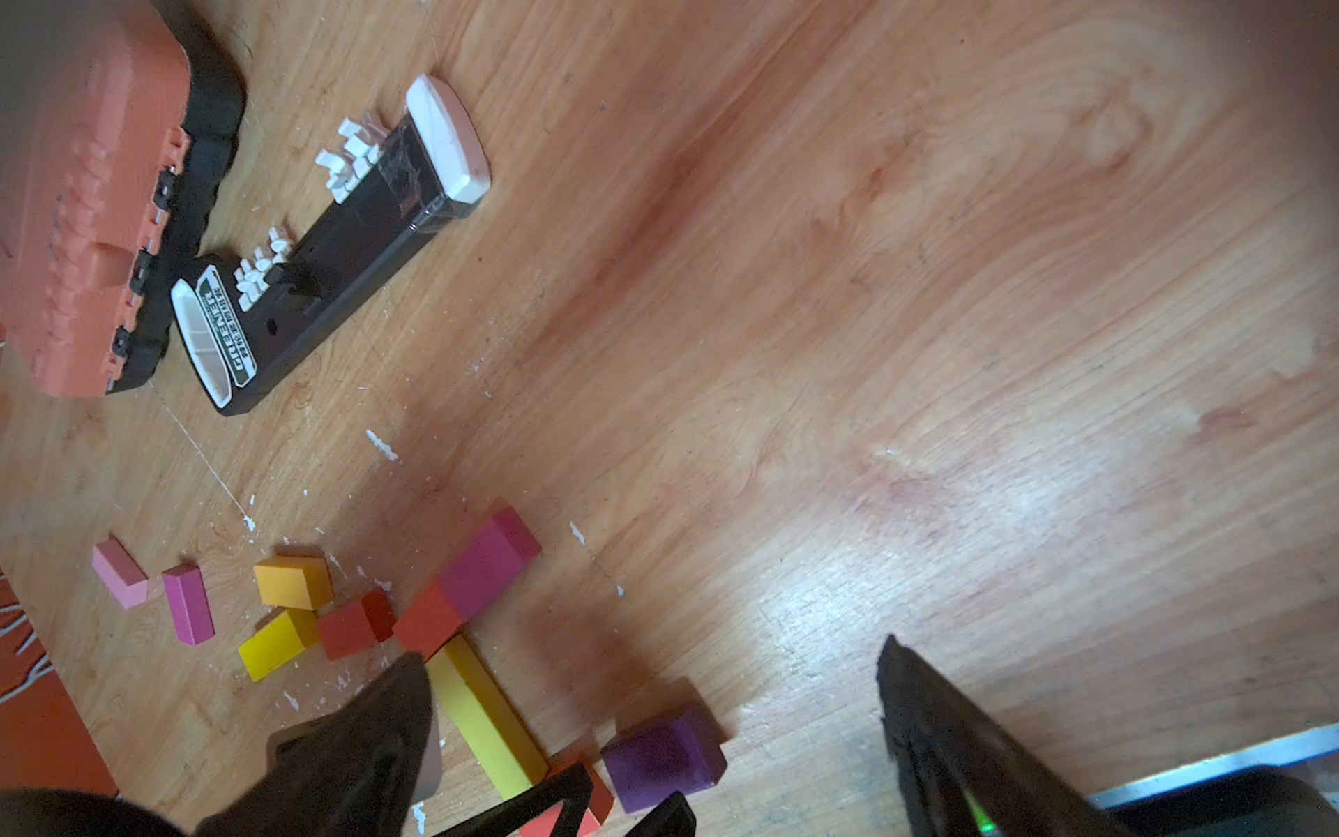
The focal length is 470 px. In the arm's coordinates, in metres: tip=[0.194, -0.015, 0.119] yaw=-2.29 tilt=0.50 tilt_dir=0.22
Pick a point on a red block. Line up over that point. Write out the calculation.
Red block: at (356, 626)
Where the gripper would land: (766, 497)
Error right in the picture ≈ -0.254 m
Error up in the picture ≈ -0.117 m
Picture right, in the arm's axes = (cos(yaw), sin(yaw)) = (cos(-2.29), sin(-2.29)) = (-0.659, -0.752)
Picture up, in the arm's axes = (-sin(yaw), cos(yaw)) = (0.752, -0.659)
Move = error right × picture right + error up × picture up = -0.254 × (-0.659, -0.752) + (-0.117) × (0.752, -0.659) = (0.079, 0.268) m
Goal = tip + move = (0.194, -0.015) + (0.079, 0.268) = (0.273, 0.253) m
Distance to move = √(0.079² + 0.268²) = 0.279 m
Lined up before moving (within 0.02 m)? 0.279 ≥ 0.02, so no
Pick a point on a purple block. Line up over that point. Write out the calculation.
Purple block: at (671, 757)
Where the gripper would land: (766, 497)
Error right in the picture ≈ -0.035 m
Error up in the picture ≈ -0.120 m
Picture right, in the arm's axes = (cos(yaw), sin(yaw)) = (cos(-2.29), sin(-2.29)) = (-0.659, -0.752)
Picture up, in the arm's axes = (-sin(yaw), cos(yaw)) = (0.752, -0.659)
Move = error right × picture right + error up × picture up = -0.035 × (-0.659, -0.752) + (-0.120) × (0.752, -0.659) = (-0.067, 0.105) m
Goal = tip + move = (0.194, -0.015) + (-0.067, 0.105) = (0.127, 0.090) m
Distance to move = √((-0.067)² + 0.105²) = 0.125 m
Lined up before moving (within 0.02 m)? 0.125 ≥ 0.02, so no
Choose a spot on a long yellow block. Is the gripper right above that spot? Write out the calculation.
Long yellow block: at (471, 702)
Where the gripper would land: (766, 497)
Error right in the picture ≈ -0.158 m
Error up in the picture ≈ -0.136 m
Picture right, in the arm's axes = (cos(yaw), sin(yaw)) = (cos(-2.29), sin(-2.29)) = (-0.659, -0.752)
Picture up, in the arm's axes = (-sin(yaw), cos(yaw)) = (0.752, -0.659)
Move = error right × picture right + error up × picture up = -0.158 × (-0.659, -0.752) + (-0.136) × (0.752, -0.659) = (0.002, 0.208) m
Goal = tip + move = (0.194, -0.015) + (0.002, 0.208) = (0.196, 0.193) m
Distance to move = √(0.002² + 0.208²) = 0.208 m
Lined up (within 0.02 m)? 0.208 ≥ 0.02, so no
